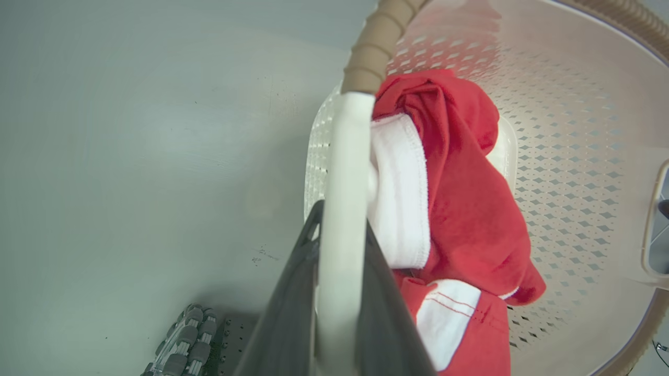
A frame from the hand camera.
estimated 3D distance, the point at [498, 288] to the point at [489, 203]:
5 cm
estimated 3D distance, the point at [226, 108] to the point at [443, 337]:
36 cm
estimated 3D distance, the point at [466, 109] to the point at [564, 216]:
19 cm
